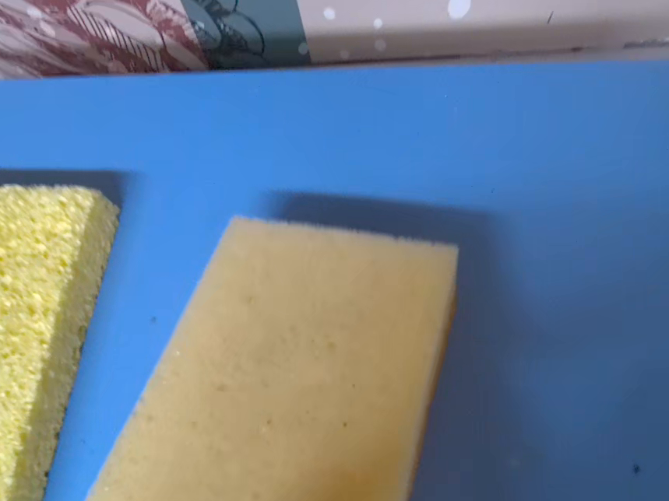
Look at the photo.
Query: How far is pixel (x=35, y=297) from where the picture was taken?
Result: 174 mm
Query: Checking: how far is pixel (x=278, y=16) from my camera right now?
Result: 415 mm
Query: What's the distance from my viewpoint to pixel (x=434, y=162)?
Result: 182 mm
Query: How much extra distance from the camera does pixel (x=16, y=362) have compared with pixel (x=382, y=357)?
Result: 37 mm
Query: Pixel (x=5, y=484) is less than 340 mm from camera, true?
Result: yep
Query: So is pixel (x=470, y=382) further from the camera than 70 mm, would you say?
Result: yep
